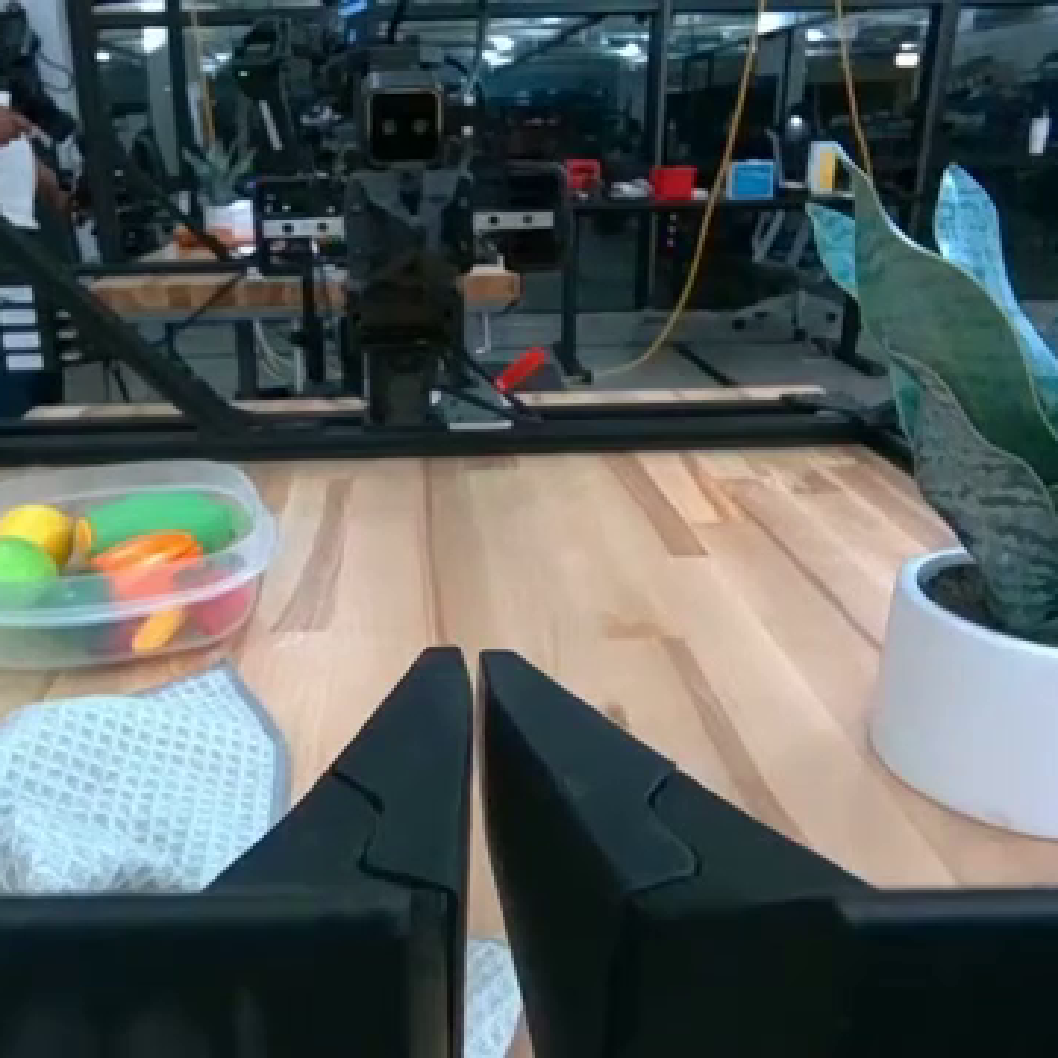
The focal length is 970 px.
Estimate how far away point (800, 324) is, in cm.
499.6
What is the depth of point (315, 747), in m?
0.400
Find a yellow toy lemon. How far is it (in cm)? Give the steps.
Position in the image: (33, 524)
Endpoints: (4, 515), (83, 548)
Apparent size = √((83 - 4)² + (548 - 515)²) = 86 px
Actual size ≈ 4.4 cm
Depth = focal length · actual size / apparent size = 970 · 4.4 / 86 = 49.6 cm
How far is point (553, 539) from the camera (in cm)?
59.7
